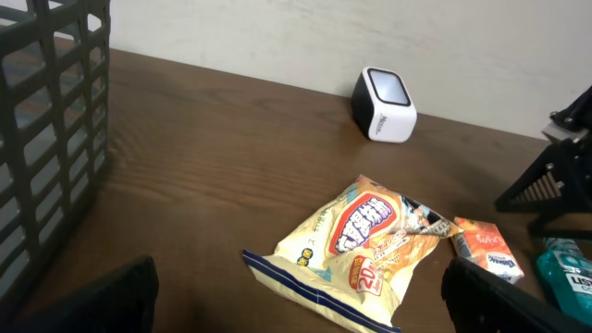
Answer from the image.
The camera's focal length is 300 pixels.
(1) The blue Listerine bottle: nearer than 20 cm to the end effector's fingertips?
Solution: No
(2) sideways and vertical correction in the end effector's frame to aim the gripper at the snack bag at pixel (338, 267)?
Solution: Right 3.4 cm, down 11.6 cm
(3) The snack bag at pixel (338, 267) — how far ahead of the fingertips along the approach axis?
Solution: Approx. 12.1 cm
